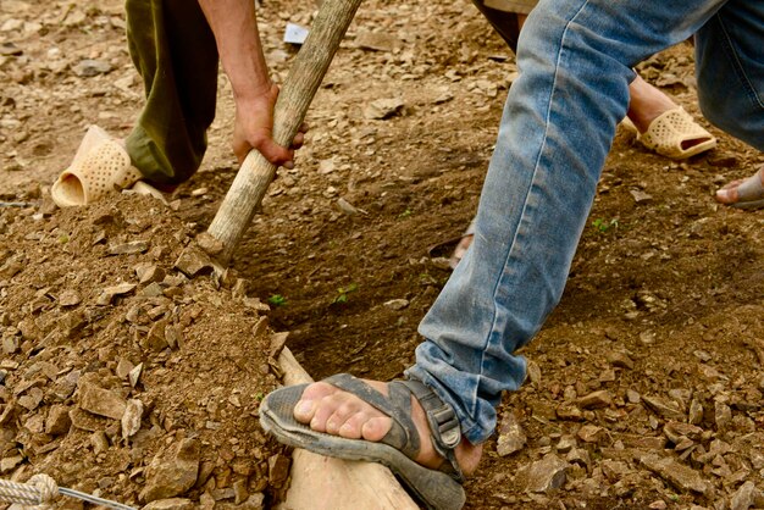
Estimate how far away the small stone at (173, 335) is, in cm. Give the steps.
Edge pixels: (174, 324), (174, 348)
True span ≈ 6.4 cm
Span in the image = 348 - 324 = 24 px
Focal length ≈ 860 px
Depth = focal length · true span / span in the image = 860 · 6.4 / 24 = 229.3 cm
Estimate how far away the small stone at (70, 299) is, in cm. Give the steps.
Edge pixels: (58, 299), (80, 299)
True span ≈ 6.5 cm
Span in the image = 80 - 58 = 22 px
Depth = focal length · true span / span in the image = 860 · 6.5 / 22 = 254.1 cm
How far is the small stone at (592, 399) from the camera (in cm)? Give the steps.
Edge pixels: (576, 402), (612, 397)
True span ≈ 9.9 cm
Span in the image = √((612 - 576)² + (402 - 397)²) = 36 px
Depth = focal length · true span / span in the image = 860 · 9.9 / 36 = 236.5 cm
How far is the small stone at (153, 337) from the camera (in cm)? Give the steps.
Edge pixels: (159, 319), (159, 351)
True span ≈ 8.5 cm
Span in the image = 351 - 319 = 32 px
Depth = focal length · true span / span in the image = 860 · 8.5 / 32 = 228.4 cm
